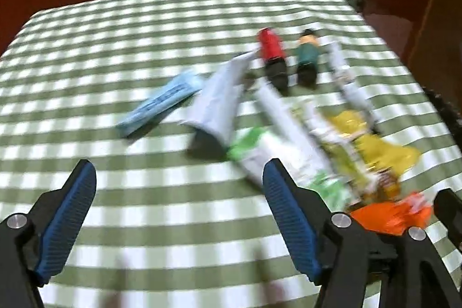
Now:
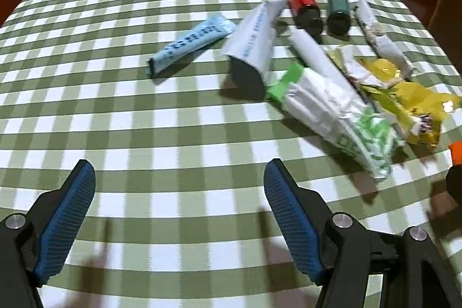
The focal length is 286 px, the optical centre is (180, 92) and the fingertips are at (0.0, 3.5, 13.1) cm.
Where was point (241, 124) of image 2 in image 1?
[202, 185]
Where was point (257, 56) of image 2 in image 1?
[218, 119]
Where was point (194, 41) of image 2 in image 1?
[164, 102]
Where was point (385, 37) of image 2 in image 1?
[354, 83]
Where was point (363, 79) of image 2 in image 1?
[324, 135]
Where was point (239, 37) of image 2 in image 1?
[200, 103]
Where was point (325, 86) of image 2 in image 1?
[282, 149]
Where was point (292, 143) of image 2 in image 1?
[249, 202]
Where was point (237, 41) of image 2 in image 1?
[200, 106]
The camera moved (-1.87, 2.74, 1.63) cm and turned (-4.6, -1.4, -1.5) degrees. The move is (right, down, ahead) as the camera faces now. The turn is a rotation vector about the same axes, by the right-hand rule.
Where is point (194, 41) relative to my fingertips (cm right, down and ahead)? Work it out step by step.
In image 1: (164, 102)
Lens distortion: small
Corrected for the turn = (164, 102) rotated by (4.6, 1.4, 1.5) degrees = (171, 79)
Shift in y = 79 - 41 = 38 px
Pixels from centre = 79 - 92 = -13 px
Depth = (focal length · move down - pixels from centre · move ahead) / shift = (286 · 2.74 - (-13) · 1.63) / 38 = (783.64 - (-21.19)) / 38 = 804.83 / 38 = 21.2 cm
Right of the camera = (x - centre x) · depth / focal length = (194 - 180) · 21.2 / 286 = 1.0 cm
Down from the camera = (y - centre y) · depth / focal length = (41 - 92) · 21.2 / 286 = -3.8 cm
From the fingertips = (right, down, depth) - fingertips = (1.0, -3.8, 21.2) - (0.0, 3.5, 13.1) = (1.0, -7.3, 8.1) cm
If I closed now, would that point be between the fingertips? no
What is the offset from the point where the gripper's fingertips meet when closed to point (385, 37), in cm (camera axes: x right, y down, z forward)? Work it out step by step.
In image 1: (354, 83)
Lens distortion: too large to triangulate
Depth by eye ≈ 19.7 cm
Right of the camera ≈ 17.7 cm
Down from the camera ≈ -4.8 cm
From the fingertips = (right, down, depth) - fingertips = (17.7, -4.8, 19.7) - (0.0, 3.5, 13.1) = (17.7, -8.3, 6.6) cm
If I closed now, would that point be between the fingertips? no
